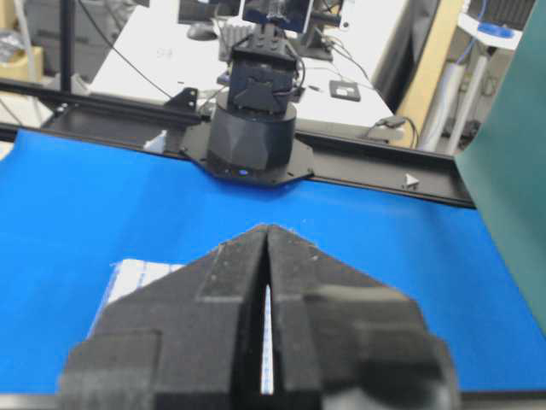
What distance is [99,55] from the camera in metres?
2.686

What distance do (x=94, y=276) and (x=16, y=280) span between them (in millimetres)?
74

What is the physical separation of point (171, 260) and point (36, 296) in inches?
5.69

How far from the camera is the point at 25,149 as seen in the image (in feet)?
2.565

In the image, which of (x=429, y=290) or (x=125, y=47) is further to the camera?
(x=125, y=47)

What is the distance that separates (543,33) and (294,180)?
1.200 feet

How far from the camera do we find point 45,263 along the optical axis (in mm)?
578

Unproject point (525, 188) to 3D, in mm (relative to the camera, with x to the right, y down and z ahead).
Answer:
(309, -30, 669)

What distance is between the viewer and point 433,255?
0.705 meters

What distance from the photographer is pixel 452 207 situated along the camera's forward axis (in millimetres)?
828

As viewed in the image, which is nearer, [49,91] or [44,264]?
[44,264]

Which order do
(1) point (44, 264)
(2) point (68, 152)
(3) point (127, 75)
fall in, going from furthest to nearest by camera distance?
(3) point (127, 75)
(2) point (68, 152)
(1) point (44, 264)

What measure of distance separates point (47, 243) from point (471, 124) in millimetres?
2433

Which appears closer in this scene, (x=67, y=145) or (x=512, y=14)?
(x=67, y=145)

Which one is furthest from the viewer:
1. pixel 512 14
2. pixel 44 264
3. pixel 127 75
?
pixel 512 14

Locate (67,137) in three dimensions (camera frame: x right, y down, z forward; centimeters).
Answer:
(-30.4, -11.4, 83.6)

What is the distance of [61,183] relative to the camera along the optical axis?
2.363ft

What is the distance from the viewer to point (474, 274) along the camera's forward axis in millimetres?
683

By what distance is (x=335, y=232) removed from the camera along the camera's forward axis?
0.719 m

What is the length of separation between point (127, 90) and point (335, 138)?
41.4 centimetres

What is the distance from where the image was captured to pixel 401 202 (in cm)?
81.7

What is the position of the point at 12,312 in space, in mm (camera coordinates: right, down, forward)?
(-237, 91, 512)

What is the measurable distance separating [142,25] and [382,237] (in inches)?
41.21
